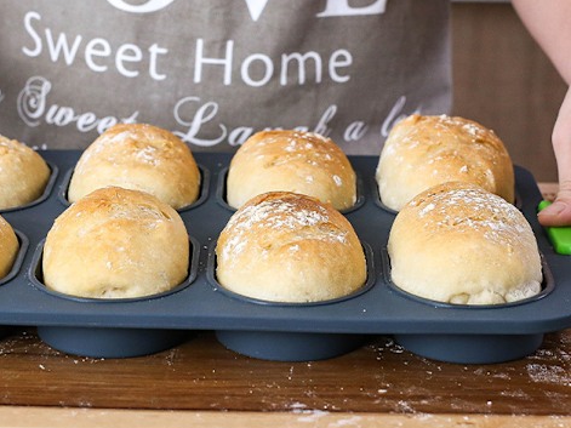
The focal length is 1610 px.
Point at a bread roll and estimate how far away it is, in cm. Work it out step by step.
Pixel: (463, 247)
Opposite edges: (390, 230), (540, 264)
Size in pixels = √((540 − 390)² + (264 − 230)²) = 154 px
Physical size ≈ 7.9 cm
Distance = focal length × physical size / size in pixels = 1610 × 7.9 / 154 = 82.6 cm
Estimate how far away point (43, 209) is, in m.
0.954
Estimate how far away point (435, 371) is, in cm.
82.1
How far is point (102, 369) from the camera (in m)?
0.824
